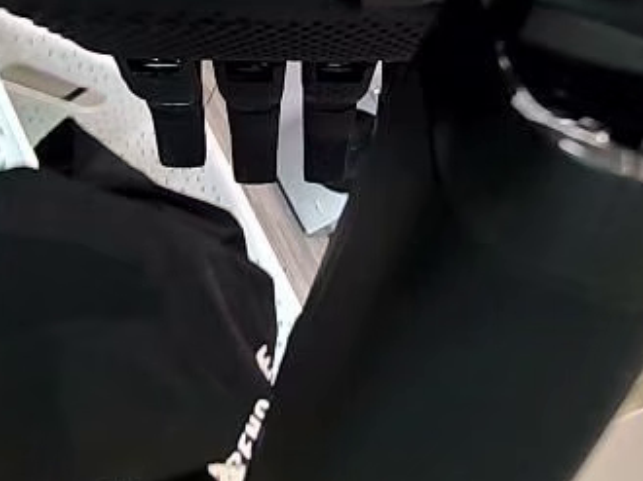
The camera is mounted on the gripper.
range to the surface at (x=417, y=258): 6.3 cm
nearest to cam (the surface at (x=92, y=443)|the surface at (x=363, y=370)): the surface at (x=363, y=370)
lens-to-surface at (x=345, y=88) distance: 12.4 cm
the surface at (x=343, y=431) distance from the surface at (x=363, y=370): 0.9 cm
